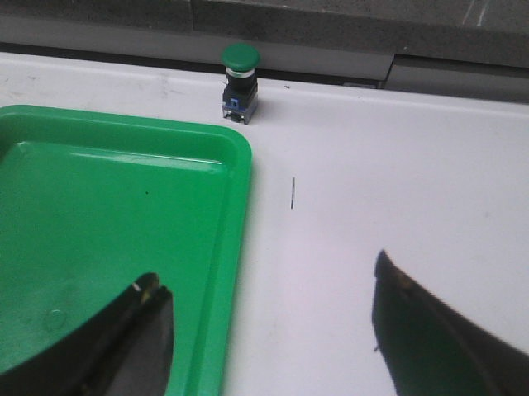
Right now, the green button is 12.7 inches from the gripper tips.
